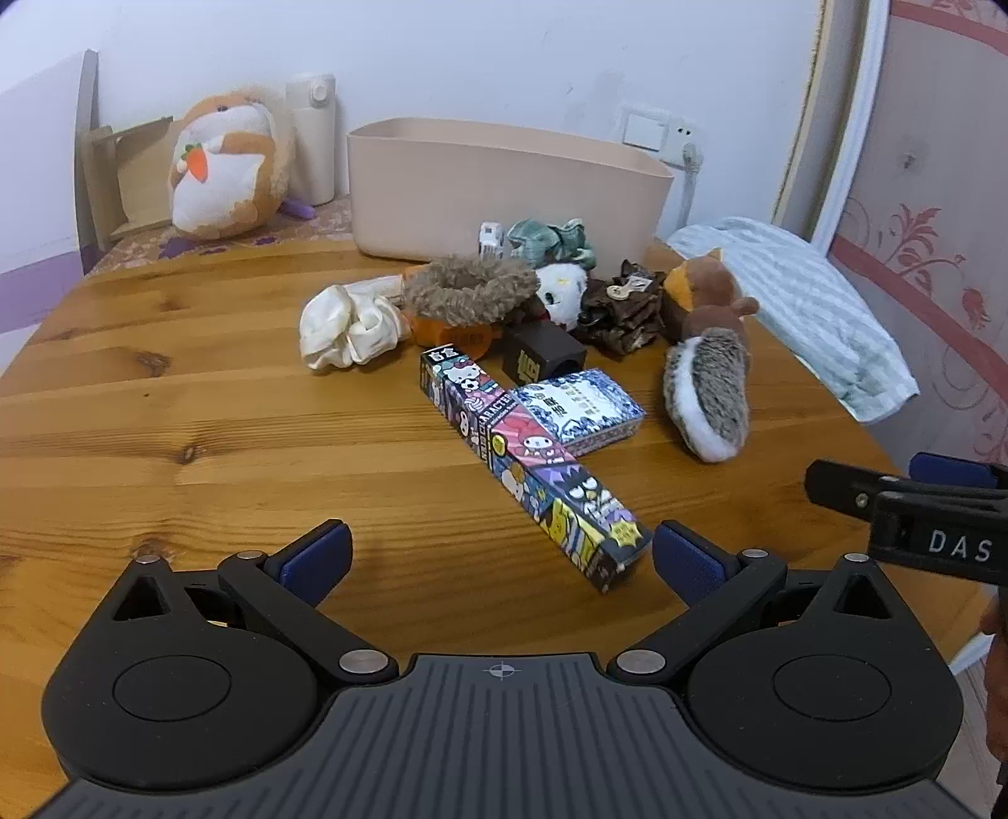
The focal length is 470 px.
Counting items across the picture from one side, which side, right or left, should you count from for the green scrunchie at pixel (x=552, y=240) to be counted after the hamster plush at pixel (x=227, y=171)?
A) right
B) left
B
Which way should the camera turn, left or right, for the hamster plush at pixel (x=227, y=171) to still be visible after whatever is at the centre of the current view has left the frame?
A) right
B) left
B
Swinging the camera left or right would put the squirrel plush at pixel (x=709, y=372) farther from the centre of view. Which is it?
A) left
B) right
A
Sweeping your gaze down the frame from its upper edge, which would you notice first, the squirrel plush at pixel (x=709, y=372) or the green scrunchie at pixel (x=552, y=240)?
A) the squirrel plush
B) the green scrunchie
B
Suppose someone pokes the squirrel plush at pixel (x=709, y=372) so it slides left in the picture; does it go toward the centre or away from the centre of the frame?
A) toward the centre
B) away from the centre
A
